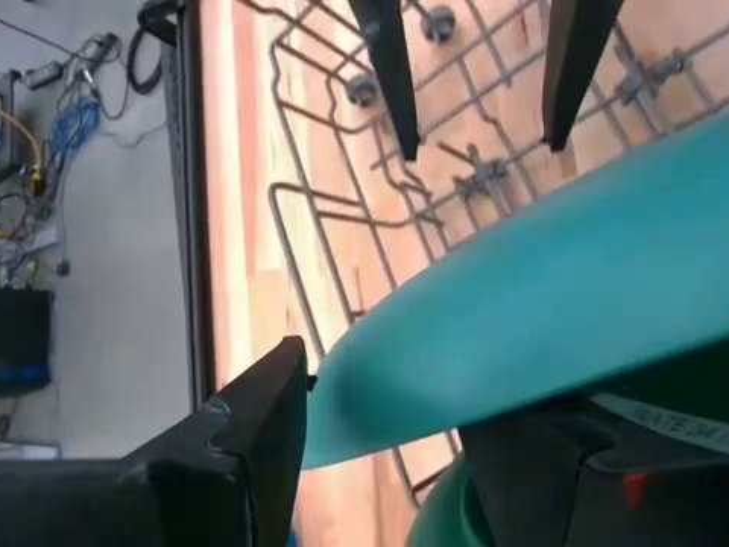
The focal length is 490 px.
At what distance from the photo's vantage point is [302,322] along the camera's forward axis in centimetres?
44.9

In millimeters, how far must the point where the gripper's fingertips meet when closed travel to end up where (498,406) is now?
41

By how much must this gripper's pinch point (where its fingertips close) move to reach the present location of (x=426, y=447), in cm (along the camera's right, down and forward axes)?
(4.2, 11.0, 26.0)

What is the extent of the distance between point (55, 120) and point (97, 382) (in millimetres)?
1485

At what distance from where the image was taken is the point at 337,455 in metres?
0.099

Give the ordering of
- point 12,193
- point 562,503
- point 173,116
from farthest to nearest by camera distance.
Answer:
1. point 12,193
2. point 173,116
3. point 562,503

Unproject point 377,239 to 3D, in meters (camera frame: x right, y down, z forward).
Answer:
(0.010, -0.028, 0.406)

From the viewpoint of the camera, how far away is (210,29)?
1.861 feet

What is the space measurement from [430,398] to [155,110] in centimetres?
233.8

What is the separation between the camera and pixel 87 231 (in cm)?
229.3

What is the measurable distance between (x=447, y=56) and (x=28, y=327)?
2540 mm

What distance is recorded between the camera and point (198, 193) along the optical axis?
0.533 meters

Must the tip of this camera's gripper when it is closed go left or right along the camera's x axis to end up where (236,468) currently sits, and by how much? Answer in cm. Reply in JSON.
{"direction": "left", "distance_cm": 1.8}

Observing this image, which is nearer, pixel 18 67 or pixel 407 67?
pixel 407 67

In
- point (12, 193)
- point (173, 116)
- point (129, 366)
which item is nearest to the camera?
point (173, 116)

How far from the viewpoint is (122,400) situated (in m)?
2.003

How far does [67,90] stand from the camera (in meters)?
2.539

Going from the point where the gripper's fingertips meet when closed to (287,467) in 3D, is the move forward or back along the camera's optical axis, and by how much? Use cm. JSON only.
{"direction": "back", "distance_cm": 2.7}

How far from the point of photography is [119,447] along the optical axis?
1.980 metres

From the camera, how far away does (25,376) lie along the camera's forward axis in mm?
2212

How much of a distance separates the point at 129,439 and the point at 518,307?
87.47 inches

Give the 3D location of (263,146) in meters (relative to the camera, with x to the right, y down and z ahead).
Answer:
(-0.104, -0.130, 0.500)

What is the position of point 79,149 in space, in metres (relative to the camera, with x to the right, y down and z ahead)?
(-1.450, -0.631, 2.413)

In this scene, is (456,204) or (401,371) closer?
(401,371)

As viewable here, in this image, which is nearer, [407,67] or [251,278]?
[407,67]

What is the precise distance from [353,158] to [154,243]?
5.862 feet

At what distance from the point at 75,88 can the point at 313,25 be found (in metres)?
2.607
